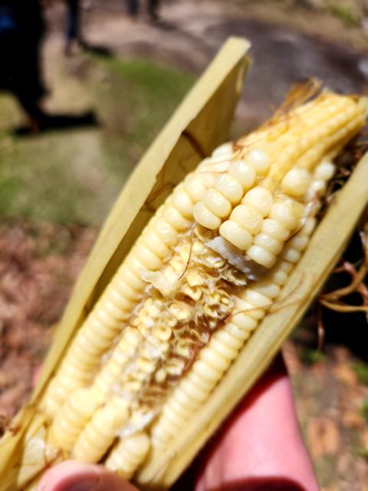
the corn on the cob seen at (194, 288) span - 15.2 cm
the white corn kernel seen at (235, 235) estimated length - 1.0 cm
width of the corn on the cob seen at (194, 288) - 4.9 cm
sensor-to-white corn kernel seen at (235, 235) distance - 18.6 cm
